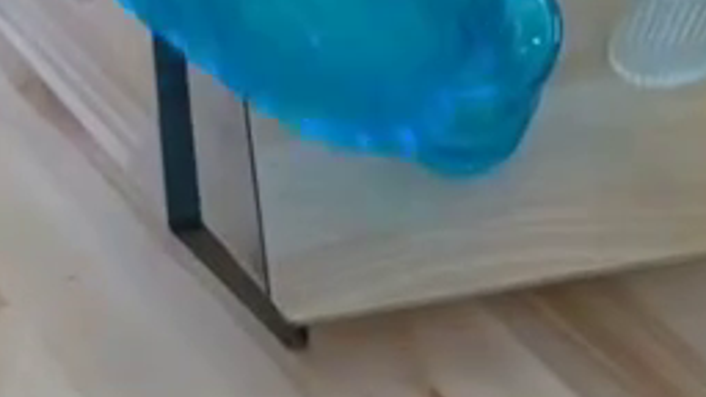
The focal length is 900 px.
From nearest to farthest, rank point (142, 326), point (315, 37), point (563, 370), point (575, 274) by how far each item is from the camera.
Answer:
point (315, 37) < point (575, 274) < point (563, 370) < point (142, 326)

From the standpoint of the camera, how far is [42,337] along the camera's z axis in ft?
1.502

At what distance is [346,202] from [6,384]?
8.07 inches

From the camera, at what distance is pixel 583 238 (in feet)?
1.307

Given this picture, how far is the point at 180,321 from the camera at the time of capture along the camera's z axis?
0.452m

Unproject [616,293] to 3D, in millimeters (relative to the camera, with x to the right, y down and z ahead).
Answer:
(121, 46, 433)

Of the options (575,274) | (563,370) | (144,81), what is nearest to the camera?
(575,274)

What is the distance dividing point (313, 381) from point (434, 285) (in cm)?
8.3

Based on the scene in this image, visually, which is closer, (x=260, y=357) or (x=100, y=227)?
(x=260, y=357)

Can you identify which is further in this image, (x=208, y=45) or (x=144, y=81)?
(x=144, y=81)

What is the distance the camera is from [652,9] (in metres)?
0.381

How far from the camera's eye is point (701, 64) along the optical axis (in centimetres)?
40.6

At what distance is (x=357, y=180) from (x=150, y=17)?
0.767ft

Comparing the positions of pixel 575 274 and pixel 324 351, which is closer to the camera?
pixel 575 274

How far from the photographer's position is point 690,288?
1.411ft

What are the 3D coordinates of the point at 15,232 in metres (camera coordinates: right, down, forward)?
(-0.188, 0.019, 0.482)

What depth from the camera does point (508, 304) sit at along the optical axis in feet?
1.432

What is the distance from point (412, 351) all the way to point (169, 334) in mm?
123

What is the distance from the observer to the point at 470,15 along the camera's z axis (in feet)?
0.712

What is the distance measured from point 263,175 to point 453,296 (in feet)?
0.348

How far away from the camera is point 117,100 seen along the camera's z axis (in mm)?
505

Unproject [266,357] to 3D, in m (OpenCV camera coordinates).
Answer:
(-0.044, 0.079, 0.440)
